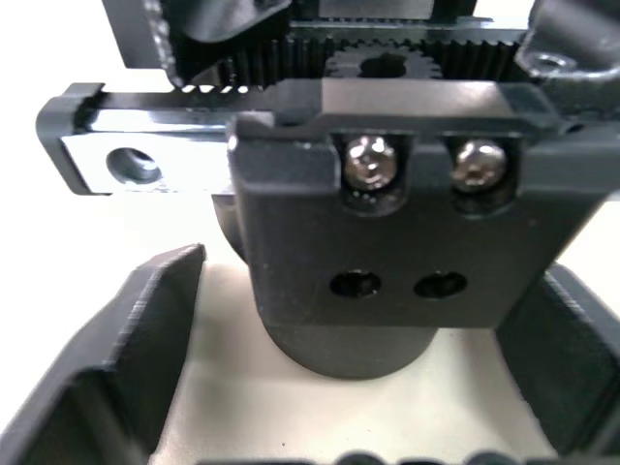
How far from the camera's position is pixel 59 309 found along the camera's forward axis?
0.093 m

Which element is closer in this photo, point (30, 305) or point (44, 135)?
point (44, 135)

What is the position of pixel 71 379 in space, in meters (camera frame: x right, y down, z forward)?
(-0.032, 0.020, 0.051)

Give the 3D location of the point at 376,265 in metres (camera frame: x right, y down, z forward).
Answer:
(0.008, 0.004, 0.047)

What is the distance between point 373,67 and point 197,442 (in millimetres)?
78

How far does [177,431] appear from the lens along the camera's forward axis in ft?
0.258

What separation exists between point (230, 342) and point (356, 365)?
31mm

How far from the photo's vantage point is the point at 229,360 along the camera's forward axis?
0.087 metres

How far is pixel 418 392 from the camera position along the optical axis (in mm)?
82

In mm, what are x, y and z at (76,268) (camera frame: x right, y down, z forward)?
(-62, 10, 100)

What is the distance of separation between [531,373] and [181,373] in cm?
6.9

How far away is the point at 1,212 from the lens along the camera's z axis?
113 millimetres

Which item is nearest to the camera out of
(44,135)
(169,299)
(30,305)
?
(44,135)

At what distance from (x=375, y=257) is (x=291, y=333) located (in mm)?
35

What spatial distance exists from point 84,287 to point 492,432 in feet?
0.334

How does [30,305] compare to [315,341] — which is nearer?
[315,341]

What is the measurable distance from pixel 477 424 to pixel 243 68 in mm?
82

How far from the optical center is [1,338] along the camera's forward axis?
0.088 meters

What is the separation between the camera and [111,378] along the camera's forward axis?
0.054 metres

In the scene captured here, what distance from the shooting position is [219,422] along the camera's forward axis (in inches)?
3.14

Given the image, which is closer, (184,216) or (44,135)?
(44,135)

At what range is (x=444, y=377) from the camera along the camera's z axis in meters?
0.084

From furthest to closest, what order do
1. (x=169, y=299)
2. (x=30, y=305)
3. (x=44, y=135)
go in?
(x=30, y=305)
(x=169, y=299)
(x=44, y=135)
